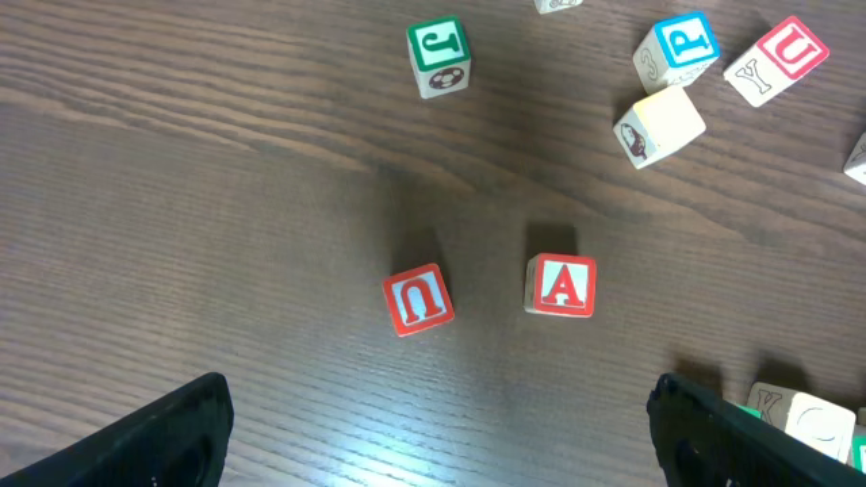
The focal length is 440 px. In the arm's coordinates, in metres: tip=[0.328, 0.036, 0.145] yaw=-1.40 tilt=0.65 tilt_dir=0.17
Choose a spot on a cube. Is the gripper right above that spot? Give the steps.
Cube: pixel (440, 56)
Spot straight below the gripper: (434, 356)
Error right in the picture ≈ 0.002 m
Error up in the picture ≈ 0.164 m
Picture right, in the arm's axes = (cos(yaw), sin(yaw)) = (cos(-1.40), sin(-1.40)) = (0.170, -0.985)
Picture up, in the arm's axes = (-sin(yaw), cos(yaw)) = (0.985, 0.170)
Move = error right × picture right + error up × picture up = 0.002 × (0.170, -0.985) + 0.164 × (0.985, 0.170) = (0.162, 0.026) m
Goal = tip + move = (0.328, 0.036) + (0.162, 0.026) = (0.490, 0.062) m
Length of the move = √(0.162² + 0.026²) = 0.164 m
Lined up (within 0.02 m)? 0.164 ≥ 0.02, so no
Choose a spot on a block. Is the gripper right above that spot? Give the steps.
Block: pixel (789, 52)
Spot straight below the gripper: (434, 356)
Error right in the picture ≈ 0.195 m
Error up in the picture ≈ 0.166 m
Picture right, in the arm's axes = (cos(yaw), sin(yaw)) = (cos(-1.40), sin(-1.40)) = (0.170, -0.985)
Picture up, in the arm's axes = (-sin(yaw), cos(yaw)) = (0.985, 0.170)
Move = error right × picture right + error up × picture up = 0.195 × (0.170, -0.985) + 0.166 × (0.985, 0.170) = (0.197, -0.164) m
Goal = tip + move = (0.328, 0.036) + (0.197, -0.164) = (0.525, -0.128) m
Length of the move = √(0.197² + (-0.164)²) = 0.256 m
Lined up (within 0.02 m)? 0.256 ≥ 0.02, so no
